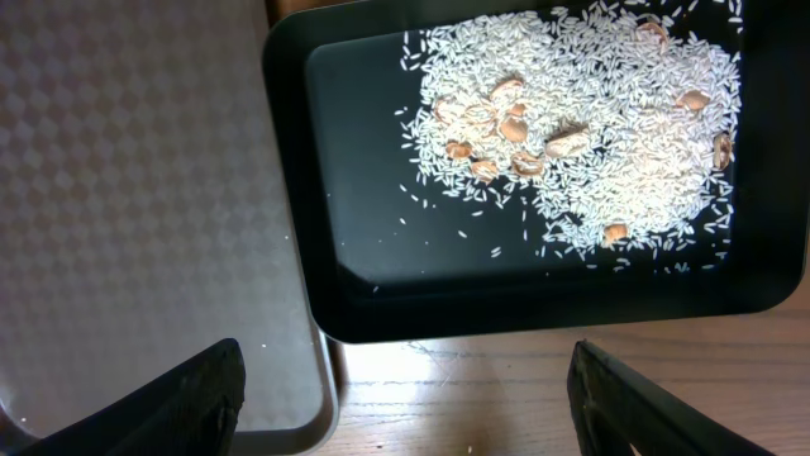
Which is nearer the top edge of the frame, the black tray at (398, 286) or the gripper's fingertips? The black tray at (398, 286).
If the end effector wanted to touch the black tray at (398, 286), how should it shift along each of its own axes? Left 0.3 cm, then down 8.2 cm, then forward 16.5 cm.
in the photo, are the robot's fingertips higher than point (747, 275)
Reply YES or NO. NO.
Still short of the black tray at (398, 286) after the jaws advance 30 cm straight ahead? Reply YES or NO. NO.
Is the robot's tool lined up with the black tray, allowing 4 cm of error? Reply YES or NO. NO.
